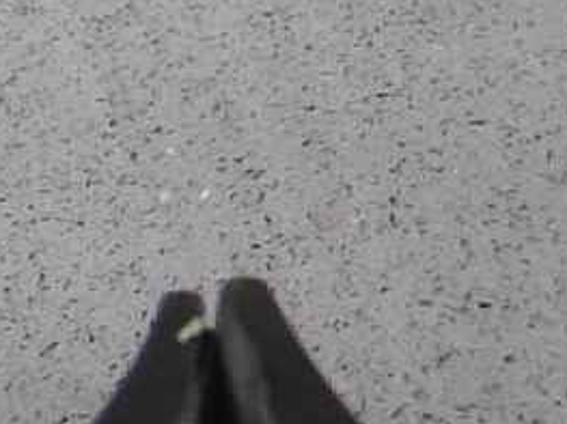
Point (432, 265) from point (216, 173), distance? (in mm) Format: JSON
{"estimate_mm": 66}

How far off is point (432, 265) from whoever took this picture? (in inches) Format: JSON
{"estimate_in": 10.7}

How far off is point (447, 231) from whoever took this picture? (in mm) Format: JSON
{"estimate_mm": 277}

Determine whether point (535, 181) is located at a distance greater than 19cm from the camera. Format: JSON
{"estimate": true}

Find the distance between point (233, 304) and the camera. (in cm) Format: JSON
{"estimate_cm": 10.9}

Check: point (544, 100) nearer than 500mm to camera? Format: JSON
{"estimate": true}

